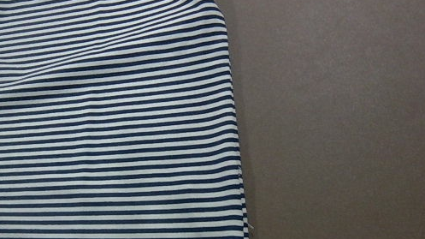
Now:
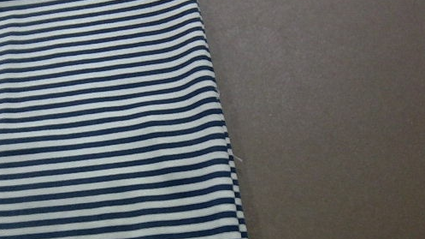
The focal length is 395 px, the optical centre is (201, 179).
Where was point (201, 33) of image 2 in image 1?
[232, 118]
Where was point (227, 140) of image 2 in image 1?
[244, 210]
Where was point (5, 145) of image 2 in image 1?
[84, 197]
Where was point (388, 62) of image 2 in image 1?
[384, 153]
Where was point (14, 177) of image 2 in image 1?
[89, 223]
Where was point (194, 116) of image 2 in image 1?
[220, 188]
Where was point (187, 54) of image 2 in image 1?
[219, 135]
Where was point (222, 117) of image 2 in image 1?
[242, 191]
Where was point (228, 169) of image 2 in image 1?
[242, 234]
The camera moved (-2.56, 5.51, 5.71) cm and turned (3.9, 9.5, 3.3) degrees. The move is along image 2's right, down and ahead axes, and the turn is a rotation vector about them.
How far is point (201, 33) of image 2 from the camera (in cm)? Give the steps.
In image 1: (232, 118)
Lens distortion: small
With the camera's turn undone = (232, 118) rotated by (-3.9, -9.5, -3.3) degrees = (164, 145)
Parallax in y = 145 - 33 = 112 px
Pixels from centre = 145 - 179 = -34 px
Depth = (focal length * move down - pixels from centre * move ahead) / parallax = (395 * 5.51 - (-34) * 5.71) / 112 = (2176.45 - (-194.14)) / 112 = 2370.59 / 112 = 21.2 cm
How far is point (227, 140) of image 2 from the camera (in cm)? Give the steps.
In image 1: (244, 210)
Lens distortion: small
With the camera's turn undone = (244, 210) rotated by (-3.9, -9.5, -3.3) degrees = (181, 236)
Parallax in y = 236 - 140 = 96 px
Pixels from centre = 236 - 179 = 57 px
Depth = (focal length * move down - pixels from centre * move ahead) / parallax = (395 * 5.51 - 57 * 5.71) / 96 = (2176.45 - 325.47) / 96 = 1850.98 / 96 = 19.3 cm
